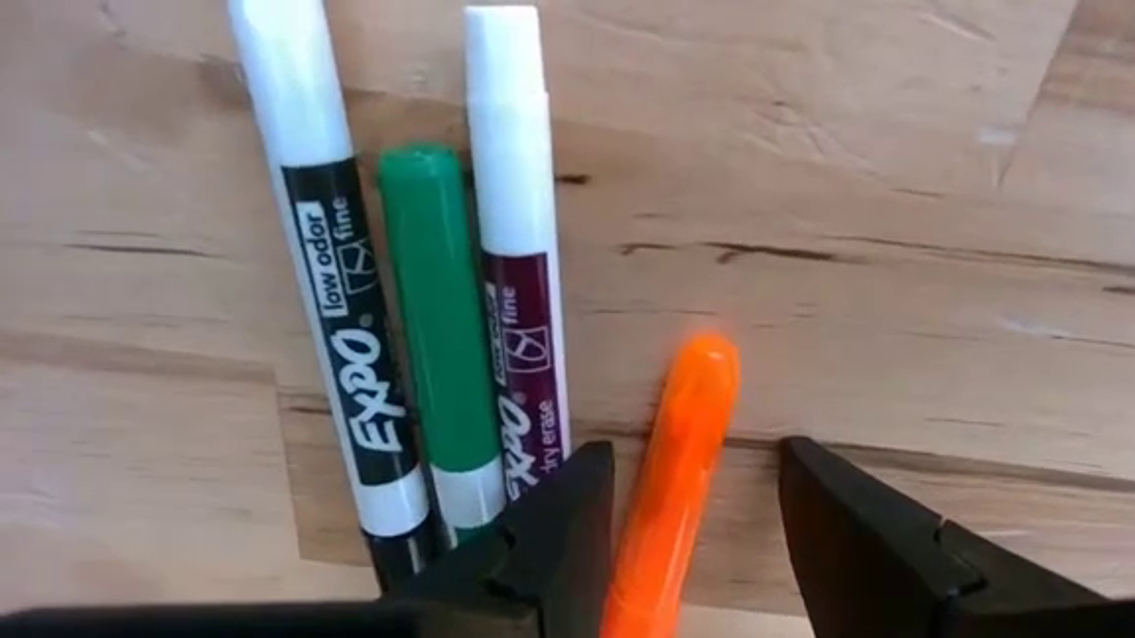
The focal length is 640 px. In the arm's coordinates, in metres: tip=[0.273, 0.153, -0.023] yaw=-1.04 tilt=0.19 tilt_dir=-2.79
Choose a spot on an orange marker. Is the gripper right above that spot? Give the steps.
Orange marker: at (698, 400)
Where the gripper would land: (704, 463)
Offset right in the image ≈ -0.002 m
Offset up in the image ≈ 0.016 m
Image right, in the arm's axes = (cos(yaw), sin(yaw)) = (cos(-1.04), sin(-1.04)) = (0.506, -0.862)
Image up, in the arm's axes = (-sin(yaw), cos(yaw)) = (0.862, 0.506)
Move = offset right × image right + offset up × image up = -0.002 × (0.506, -0.862) + 0.016 × (0.862, 0.506) = (0.013, 0.010) m
Goal = tip + move = (0.273, 0.153) + (0.013, 0.010) = (0.286, 0.163) m
Length of the move = √(0.013² + 0.010²) = 0.016 m
Lined up (within 0.02 m)? 0.016 < 0.02, so yes
